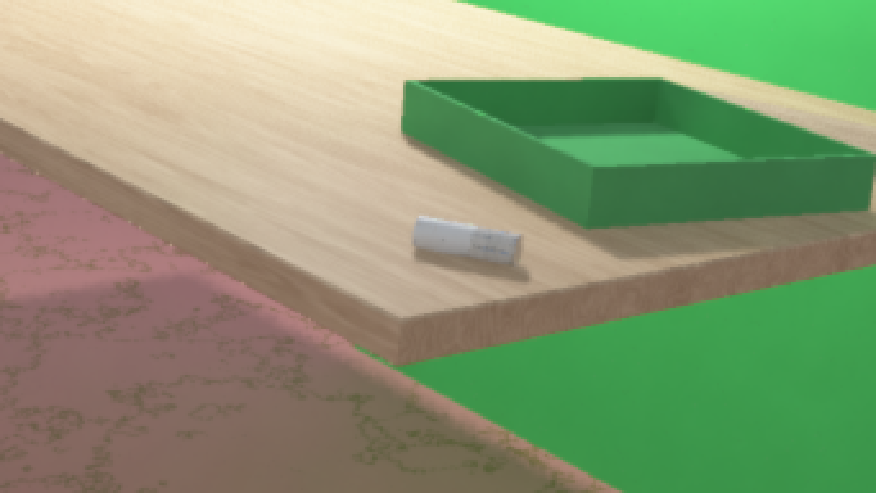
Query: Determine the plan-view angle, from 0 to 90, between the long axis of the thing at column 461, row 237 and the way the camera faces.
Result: 71°
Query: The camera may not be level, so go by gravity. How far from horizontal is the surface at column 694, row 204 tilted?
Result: 90°
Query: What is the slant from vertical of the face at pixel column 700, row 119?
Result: 0°
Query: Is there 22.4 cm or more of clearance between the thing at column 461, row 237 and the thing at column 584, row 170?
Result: nope
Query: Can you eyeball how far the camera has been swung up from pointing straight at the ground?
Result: 73°
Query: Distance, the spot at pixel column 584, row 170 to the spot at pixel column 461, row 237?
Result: 14.0 cm
